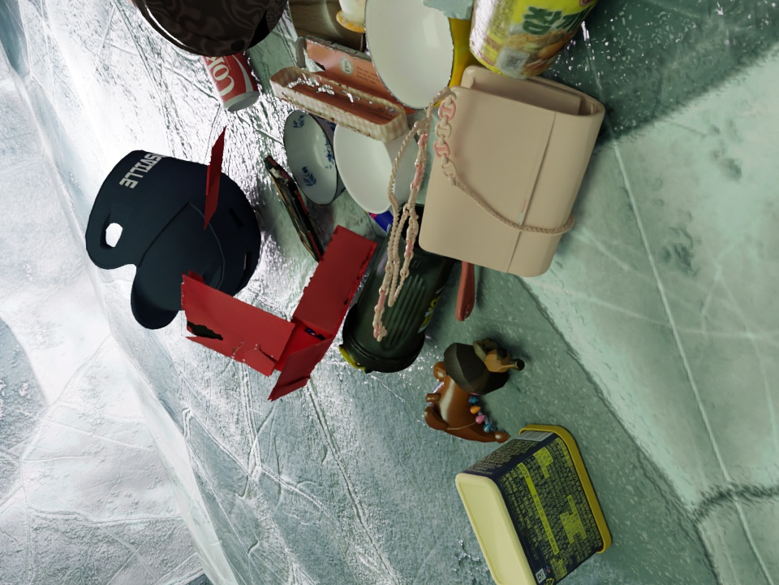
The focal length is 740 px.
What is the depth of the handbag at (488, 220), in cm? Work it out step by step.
Opposite edges: (454, 87), (381, 340)
Actual size ~ 19.9 cm
Size in pixels = sqrt((454 - 381)**2 + (340 - 87)**2) = 263 px
Distance from the camera = focal length * actual size / size in pixels = 740 * 19.9 / 263 = 56.0 cm
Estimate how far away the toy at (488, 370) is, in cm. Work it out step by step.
Opposite edges: (444, 367), (524, 367)
Actual size ~ 8.1 cm
Size in pixels = 524 - 444 = 80 px
Distance from the camera = focal length * actual size / size in pixels = 740 * 8.1 / 80 = 74.9 cm
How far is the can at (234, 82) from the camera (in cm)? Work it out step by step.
Opposite edges: (222, 56), (245, 108)
Actual size ~ 7.4 cm
Size in pixels = sqrt((245 - 222)**2 + (108 - 56)**2) = 57 px
Distance from the camera = focal length * actual size / size in pixels = 740 * 7.4 / 57 = 96.1 cm
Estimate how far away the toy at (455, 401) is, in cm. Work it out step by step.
Opposite edges: (433, 366), (502, 442)
Actual size ~ 11.3 cm
Size in pixels = sqrt((502 - 433)**2 + (442 - 366)**2) = 103 px
Distance from the camera = focal length * actual size / size in pixels = 740 * 11.3 / 103 = 81.2 cm
